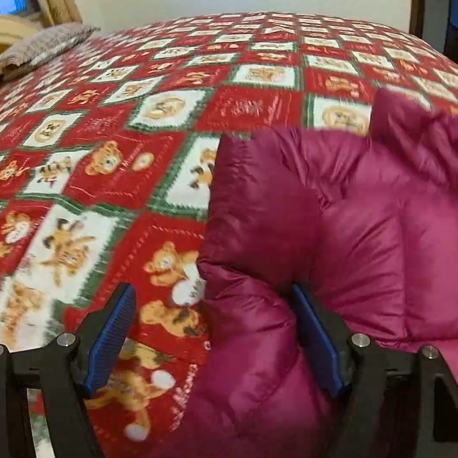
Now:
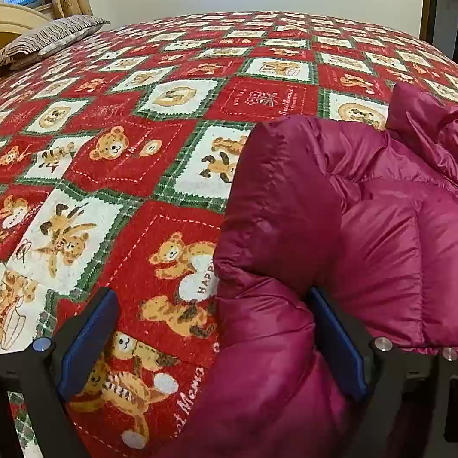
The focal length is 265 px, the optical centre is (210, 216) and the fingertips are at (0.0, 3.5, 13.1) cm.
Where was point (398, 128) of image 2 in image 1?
[380, 132]
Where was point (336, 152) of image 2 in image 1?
[316, 159]
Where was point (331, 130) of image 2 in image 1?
[311, 138]
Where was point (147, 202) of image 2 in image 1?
[141, 214]
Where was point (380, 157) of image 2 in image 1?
[361, 161]
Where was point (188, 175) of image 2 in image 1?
[179, 187]
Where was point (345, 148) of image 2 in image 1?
[325, 154]
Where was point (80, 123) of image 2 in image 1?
[75, 136]
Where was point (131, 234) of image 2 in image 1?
[128, 245]
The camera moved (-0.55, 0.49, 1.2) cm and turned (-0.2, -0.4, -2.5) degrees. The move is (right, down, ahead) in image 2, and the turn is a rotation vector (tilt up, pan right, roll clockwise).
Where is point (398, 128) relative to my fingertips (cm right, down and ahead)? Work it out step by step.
Same point in image 1: (380, 132)
Lens distortion: too large to triangulate
Estimated depth ≈ 15.3 cm
Right of the camera ≈ 14.0 cm
Down from the camera ≈ -6.5 cm
Offset = (right, down, depth) - fingertips = (14.0, -6.5, 15.3) - (0.0, 3.5, 13.1) = (14.0, -10.0, 2.2) cm
Would the fingertips close on that exact spot? no
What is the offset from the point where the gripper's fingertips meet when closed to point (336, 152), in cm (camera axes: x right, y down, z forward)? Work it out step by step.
Same point in image 1: (316, 159)
Lens distortion: too large to triangulate
Estimated depth ≈ 13.8 cm
Right of the camera ≈ 7.3 cm
Down from the camera ≈ -3.7 cm
Offset = (right, down, depth) - fingertips = (7.3, -3.7, 13.8) - (0.0, 3.5, 13.1) = (7.3, -7.2, 0.7) cm
Would the fingertips close on that exact spot? no
